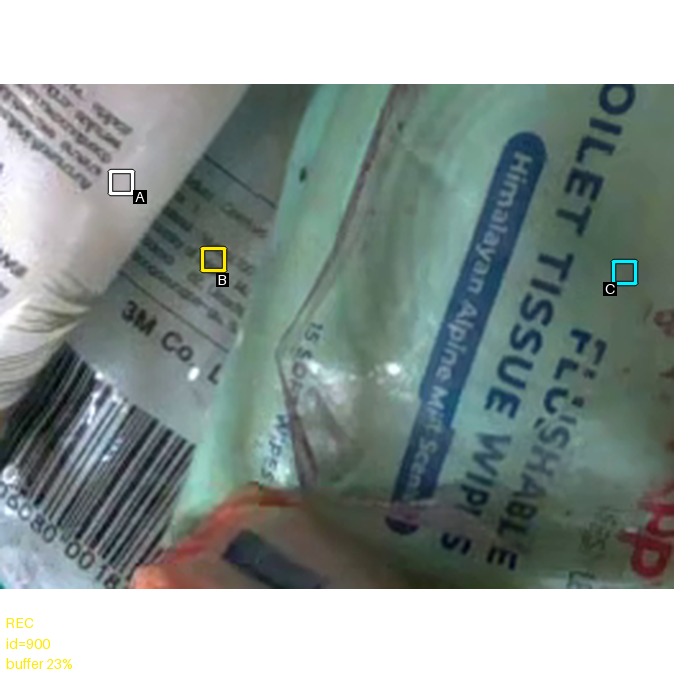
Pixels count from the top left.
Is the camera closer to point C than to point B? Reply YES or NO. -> YES
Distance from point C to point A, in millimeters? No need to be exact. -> 61
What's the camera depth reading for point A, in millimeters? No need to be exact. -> 105
